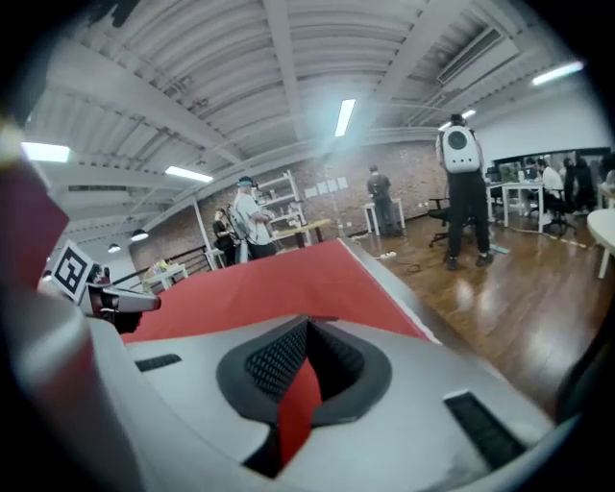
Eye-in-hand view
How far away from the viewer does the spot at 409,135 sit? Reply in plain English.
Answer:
In this image, the depth of the spot at 409,135 is roughly 3.12 m.
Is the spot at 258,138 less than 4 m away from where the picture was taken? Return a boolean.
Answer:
True
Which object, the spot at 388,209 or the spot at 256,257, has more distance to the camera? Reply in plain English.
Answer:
Of the spot at 388,209 and the spot at 256,257, the one with the larger depth is the spot at 388,209.
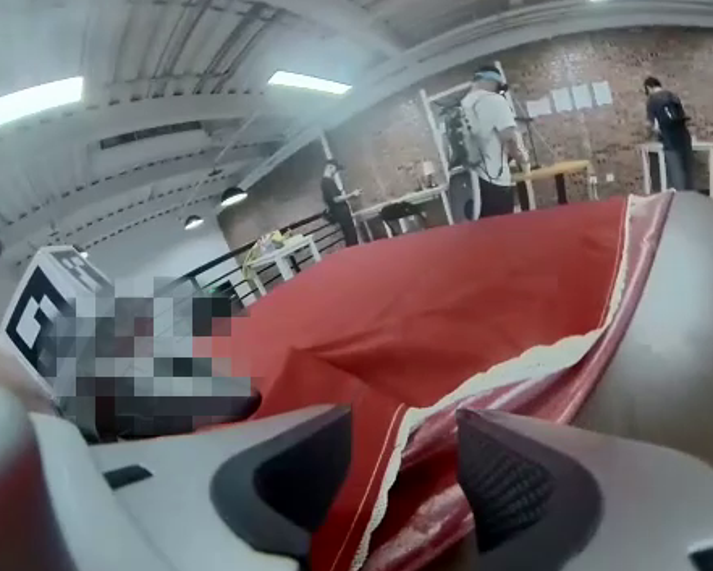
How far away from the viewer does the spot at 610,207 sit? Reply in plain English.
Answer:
In this image, the depth of the spot at 610,207 is roughly 0.34 m.
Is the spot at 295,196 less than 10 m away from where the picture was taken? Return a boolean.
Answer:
True
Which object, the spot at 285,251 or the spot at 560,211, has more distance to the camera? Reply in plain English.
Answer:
Of the spot at 285,251 and the spot at 560,211, the one with the larger depth is the spot at 285,251.
